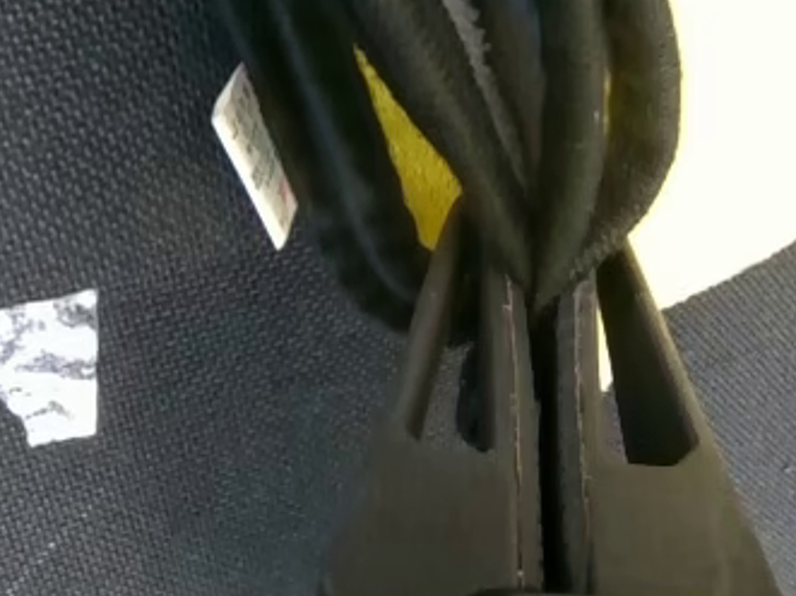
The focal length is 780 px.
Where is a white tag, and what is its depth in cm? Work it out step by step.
Pixel: (251, 155)
Edges: (224, 84), (286, 243)
Size in pixels = √((286 − 224)² + (243 − 84)²) = 171 px
Physical size ≈ 2.7 cm
Distance = focal length × physical size ÷ size in pixels = 780 × 2.7 ÷ 171 = 12.3 cm
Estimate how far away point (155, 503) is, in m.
0.133
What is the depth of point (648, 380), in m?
0.101
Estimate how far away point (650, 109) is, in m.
0.112
